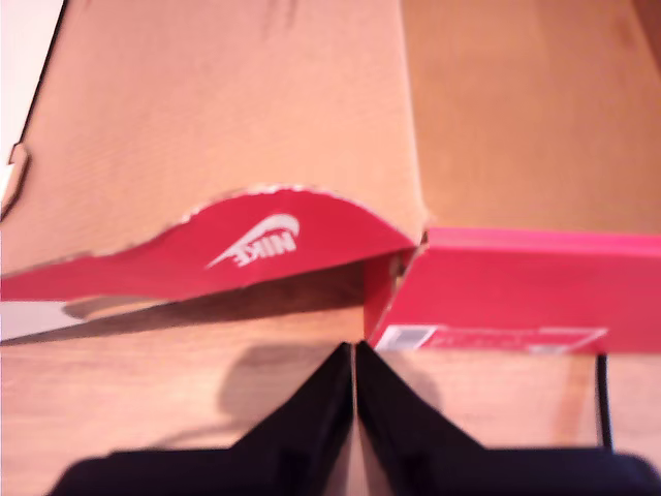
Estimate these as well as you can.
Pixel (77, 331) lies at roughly 208 mm from the camera.
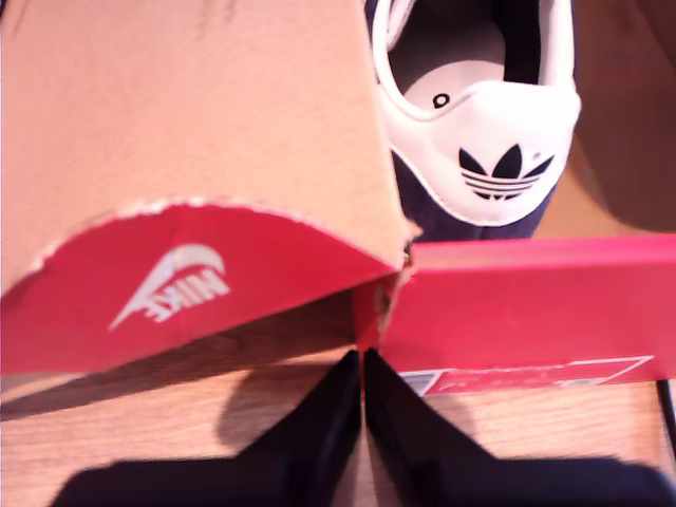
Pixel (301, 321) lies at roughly 201 mm from the camera.
